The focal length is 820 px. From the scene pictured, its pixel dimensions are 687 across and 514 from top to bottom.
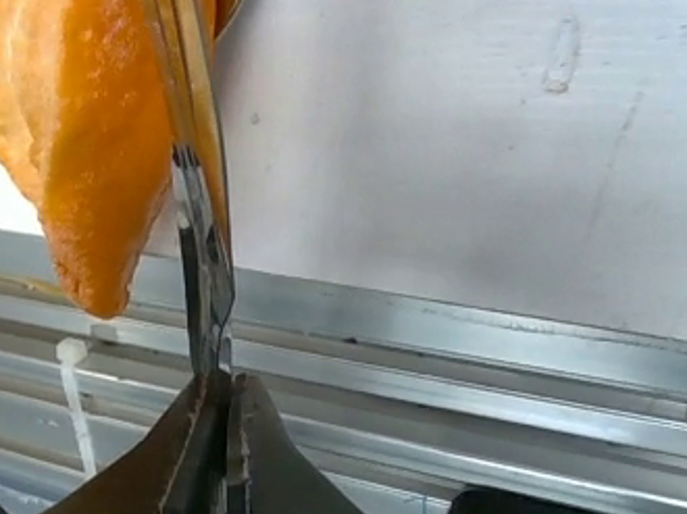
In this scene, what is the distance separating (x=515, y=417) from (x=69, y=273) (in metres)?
0.12

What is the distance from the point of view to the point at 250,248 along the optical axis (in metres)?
0.21

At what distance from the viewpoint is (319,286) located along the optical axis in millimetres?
213

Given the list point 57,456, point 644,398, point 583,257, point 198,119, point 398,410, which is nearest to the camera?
point 198,119

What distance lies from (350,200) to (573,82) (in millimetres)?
55

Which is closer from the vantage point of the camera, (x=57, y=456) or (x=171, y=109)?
(x=171, y=109)

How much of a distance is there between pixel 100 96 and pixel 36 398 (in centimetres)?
16.1

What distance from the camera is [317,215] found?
195 mm

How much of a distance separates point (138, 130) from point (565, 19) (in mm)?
82

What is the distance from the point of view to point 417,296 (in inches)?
7.75

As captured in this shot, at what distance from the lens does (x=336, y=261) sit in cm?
20.0

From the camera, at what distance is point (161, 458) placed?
9.9 cm

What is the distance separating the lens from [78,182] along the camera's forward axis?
0.15m

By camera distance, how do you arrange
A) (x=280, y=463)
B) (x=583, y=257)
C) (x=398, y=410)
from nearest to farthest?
1. (x=280, y=463)
2. (x=583, y=257)
3. (x=398, y=410)

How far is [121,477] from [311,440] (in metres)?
0.15

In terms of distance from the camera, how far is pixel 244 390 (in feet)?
0.44

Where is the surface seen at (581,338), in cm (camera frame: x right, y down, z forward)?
(5.8, 2.0, 20.5)

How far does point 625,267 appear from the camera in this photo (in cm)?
17.5

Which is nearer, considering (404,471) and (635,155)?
(635,155)

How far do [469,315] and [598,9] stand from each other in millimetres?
83

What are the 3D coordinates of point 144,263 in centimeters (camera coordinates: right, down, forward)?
(-5.8, 0.2, 23.5)

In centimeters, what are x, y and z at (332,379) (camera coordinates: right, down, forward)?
(-0.4, 3.5, 23.4)

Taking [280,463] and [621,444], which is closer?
[280,463]
